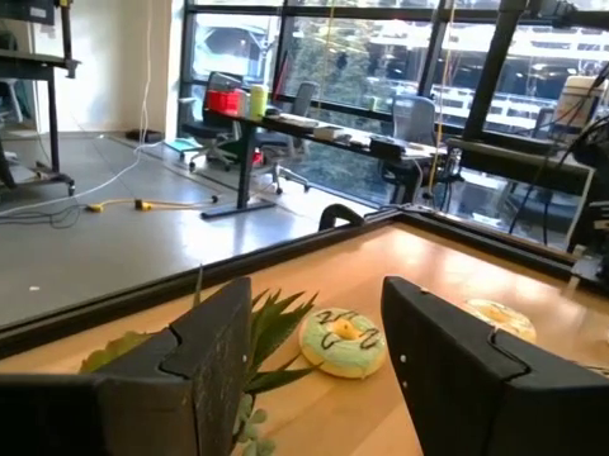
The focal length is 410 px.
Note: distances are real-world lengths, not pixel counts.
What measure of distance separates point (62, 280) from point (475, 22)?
341.1 cm

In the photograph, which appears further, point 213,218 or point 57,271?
point 213,218

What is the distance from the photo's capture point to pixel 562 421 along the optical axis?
1.98 inches

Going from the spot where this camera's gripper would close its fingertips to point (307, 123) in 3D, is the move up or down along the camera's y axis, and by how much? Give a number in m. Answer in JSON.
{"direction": "up", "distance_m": 0.684}

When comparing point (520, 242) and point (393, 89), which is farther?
point (393, 89)

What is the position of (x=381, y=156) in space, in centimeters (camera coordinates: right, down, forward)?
(40.7, -38.5, 224.8)

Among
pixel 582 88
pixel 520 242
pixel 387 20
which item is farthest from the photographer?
pixel 387 20

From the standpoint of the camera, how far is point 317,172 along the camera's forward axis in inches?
161.90

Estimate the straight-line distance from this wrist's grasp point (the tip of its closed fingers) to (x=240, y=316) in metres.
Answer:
0.024

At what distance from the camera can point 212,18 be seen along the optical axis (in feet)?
14.990

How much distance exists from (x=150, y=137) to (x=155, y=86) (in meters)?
0.597

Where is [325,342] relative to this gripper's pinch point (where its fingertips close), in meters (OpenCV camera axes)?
(0.016, 0.084, 0.263)

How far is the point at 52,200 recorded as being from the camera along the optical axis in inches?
116.38

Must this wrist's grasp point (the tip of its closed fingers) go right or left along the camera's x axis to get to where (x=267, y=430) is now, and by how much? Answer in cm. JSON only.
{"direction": "left", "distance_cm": 3.0}

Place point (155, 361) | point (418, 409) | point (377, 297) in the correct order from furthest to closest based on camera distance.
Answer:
point (377, 297) > point (418, 409) > point (155, 361)

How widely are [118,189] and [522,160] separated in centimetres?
324.1

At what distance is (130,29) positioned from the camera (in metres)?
4.457

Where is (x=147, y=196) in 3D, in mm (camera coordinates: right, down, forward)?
(-1334, -263, 3404)

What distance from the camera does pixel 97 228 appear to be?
8.667ft

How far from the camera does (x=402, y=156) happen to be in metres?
2.190

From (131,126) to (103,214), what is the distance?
2362mm

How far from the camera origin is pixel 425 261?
0.684 metres

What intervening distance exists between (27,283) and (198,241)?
3.542 feet

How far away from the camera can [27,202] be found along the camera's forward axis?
283.5 cm

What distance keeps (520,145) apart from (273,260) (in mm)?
893

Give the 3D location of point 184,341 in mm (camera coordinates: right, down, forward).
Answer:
(-21, 20, 70)
